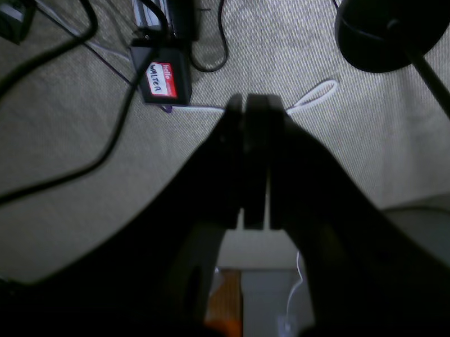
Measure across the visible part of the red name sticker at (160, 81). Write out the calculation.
Physical size ≈ 7.0 cm
Opposite edges: (157, 62), (163, 96)
Size in the image = √((163 - 157)² + (96 - 62)²) = 35 px
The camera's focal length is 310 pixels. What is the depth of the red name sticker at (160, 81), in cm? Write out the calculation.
Depth = focal length × physical size / size in the image = 310 × 7.0 / 35 = 62.0 cm
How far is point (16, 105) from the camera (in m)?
0.73
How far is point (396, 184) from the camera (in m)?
1.02
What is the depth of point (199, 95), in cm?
73.0
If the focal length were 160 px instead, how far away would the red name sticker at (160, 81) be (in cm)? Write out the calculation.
Depth = focal length × physical size / size in the image = 160 × 7.0 / 35 = 32.0 cm
